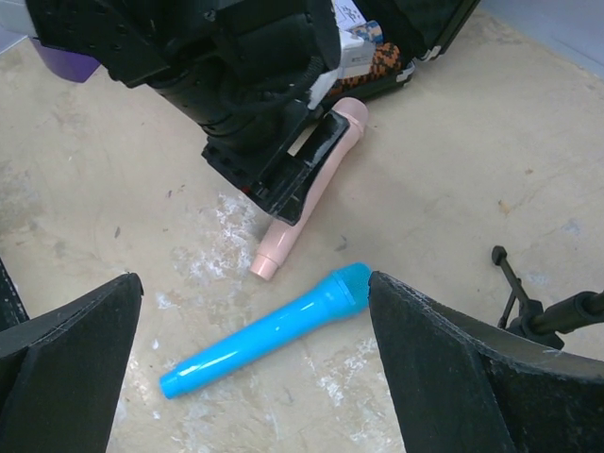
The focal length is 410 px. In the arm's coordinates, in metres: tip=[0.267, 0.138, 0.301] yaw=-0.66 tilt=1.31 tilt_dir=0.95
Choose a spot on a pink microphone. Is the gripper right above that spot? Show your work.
Pink microphone: pixel (279, 238)
Where the gripper would land: (302, 396)
Offset right in the picture ~ -0.013 m
Offset up in the picture ~ 0.152 m
Picture right, in the arm's axes = (cos(yaw), sin(yaw)) = (cos(-0.66), sin(-0.66)) = (0.790, -0.613)
Picture up, in the arm's axes = (-sin(yaw), cos(yaw)) = (0.613, 0.790)
Move = offset right * picture right + offset up * picture up = -0.013 * (0.790, -0.613) + 0.152 * (0.613, 0.790) = (0.083, 0.128) m
Target = tip + move = (0.267, 0.138) + (0.083, 0.128) = (0.350, 0.266) m
Length of the move = sqrt(0.083**2 + 0.128**2) = 0.153 m
Lined up (within 0.02 m)? 0.153 >= 0.02, so no
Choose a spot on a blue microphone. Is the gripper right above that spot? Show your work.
Blue microphone: pixel (335, 301)
Where the gripper would land: (302, 396)
Offset right in the picture ~ 0.038 m
Offset up in the picture ~ 0.078 m
Picture right, in the arm's axes = (cos(yaw), sin(yaw)) = (cos(-0.66), sin(-0.66)) = (0.790, -0.613)
Picture up, in the arm's axes = (-sin(yaw), cos(yaw)) = (0.613, 0.790)
Move = offset right * picture right + offset up * picture up = 0.038 * (0.790, -0.613) + 0.078 * (0.613, 0.790) = (0.078, 0.038) m
Target = tip + move = (0.267, 0.138) + (0.078, 0.038) = (0.345, 0.176) m
Length of the move = sqrt(0.078**2 + 0.038**2) = 0.087 m
Lined up (within 0.02 m)? 0.087 >= 0.02, so no
